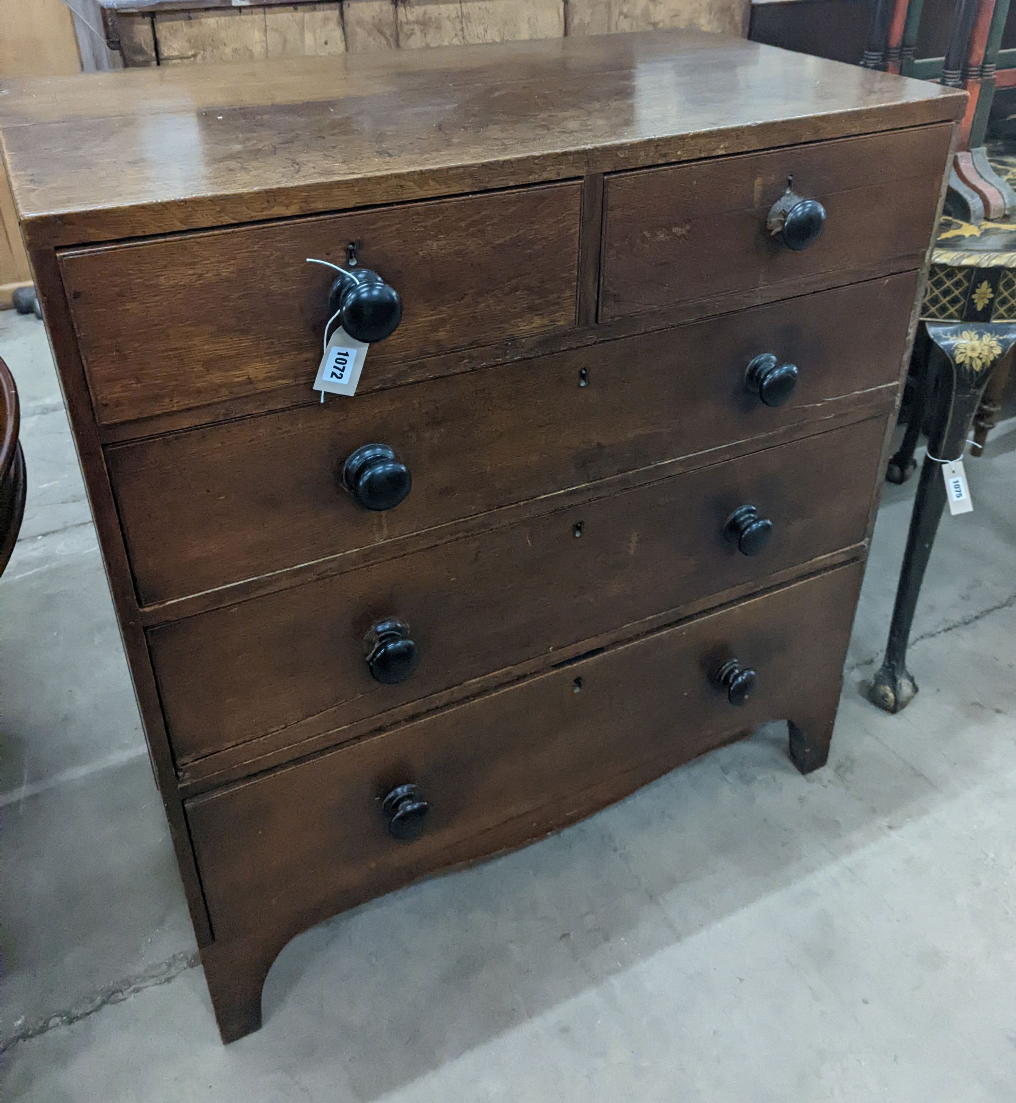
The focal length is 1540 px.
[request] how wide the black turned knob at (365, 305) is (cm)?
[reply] Roughly 5.9 centimetres.
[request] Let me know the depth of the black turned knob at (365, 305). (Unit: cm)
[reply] The camera is 113.3 centimetres from the black turned knob at (365, 305).
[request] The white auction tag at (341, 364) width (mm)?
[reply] About 32 millimetres.
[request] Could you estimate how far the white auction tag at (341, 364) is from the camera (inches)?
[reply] Its depth is about 47.1 inches.
